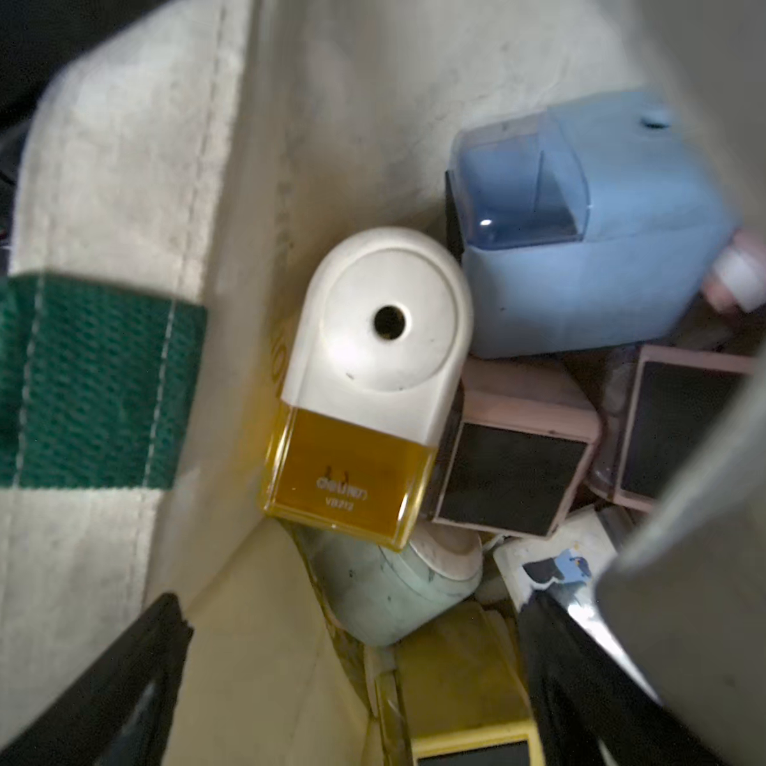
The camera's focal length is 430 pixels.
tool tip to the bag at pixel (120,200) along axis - 2.2cm
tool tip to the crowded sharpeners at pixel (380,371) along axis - 3.7cm
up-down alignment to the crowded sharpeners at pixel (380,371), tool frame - up by 4.0cm
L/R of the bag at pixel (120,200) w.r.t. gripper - left
